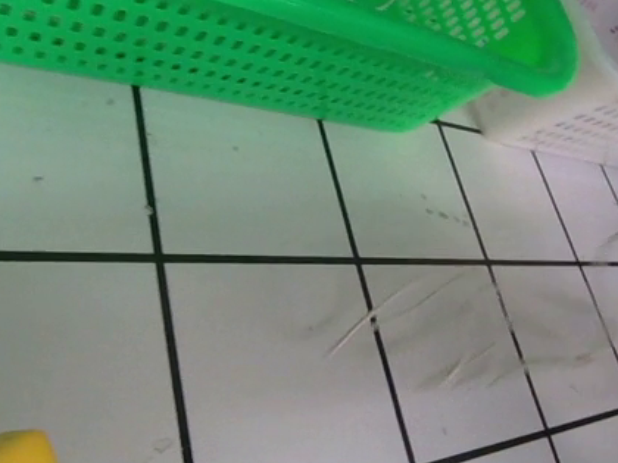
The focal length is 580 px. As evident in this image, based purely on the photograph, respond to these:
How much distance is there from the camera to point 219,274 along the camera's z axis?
24.0 centimetres

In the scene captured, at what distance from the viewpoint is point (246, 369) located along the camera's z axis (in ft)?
0.744

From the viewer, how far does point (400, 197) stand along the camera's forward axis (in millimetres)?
325

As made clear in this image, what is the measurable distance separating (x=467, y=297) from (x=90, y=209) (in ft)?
0.652

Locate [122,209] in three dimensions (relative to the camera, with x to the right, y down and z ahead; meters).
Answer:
(-0.072, -0.008, 0.230)

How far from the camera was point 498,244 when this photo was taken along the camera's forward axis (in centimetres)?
35.5

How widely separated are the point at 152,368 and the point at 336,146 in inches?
6.25

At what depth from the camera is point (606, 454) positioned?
32.1 cm

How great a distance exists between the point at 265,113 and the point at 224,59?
0.214 ft

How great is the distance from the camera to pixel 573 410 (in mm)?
322

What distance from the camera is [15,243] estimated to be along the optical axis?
203 millimetres

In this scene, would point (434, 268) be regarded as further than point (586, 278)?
No

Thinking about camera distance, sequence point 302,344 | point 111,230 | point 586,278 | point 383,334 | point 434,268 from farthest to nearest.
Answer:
1. point 586,278
2. point 434,268
3. point 383,334
4. point 302,344
5. point 111,230

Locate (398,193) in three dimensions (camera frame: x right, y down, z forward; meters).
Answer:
(0.050, -0.021, 0.325)

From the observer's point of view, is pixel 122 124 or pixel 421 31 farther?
pixel 122 124

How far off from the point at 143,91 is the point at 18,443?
0.660ft

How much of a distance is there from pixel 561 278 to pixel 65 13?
0.323 m

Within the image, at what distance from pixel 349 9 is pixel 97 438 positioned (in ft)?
0.535

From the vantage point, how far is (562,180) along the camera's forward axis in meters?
0.439

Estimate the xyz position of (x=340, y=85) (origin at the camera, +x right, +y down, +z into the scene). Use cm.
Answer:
(1.5, -6.6, 26.5)

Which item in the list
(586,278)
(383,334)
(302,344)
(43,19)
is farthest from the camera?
(586,278)

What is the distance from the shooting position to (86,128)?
23.8 cm

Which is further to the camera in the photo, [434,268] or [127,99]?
[434,268]
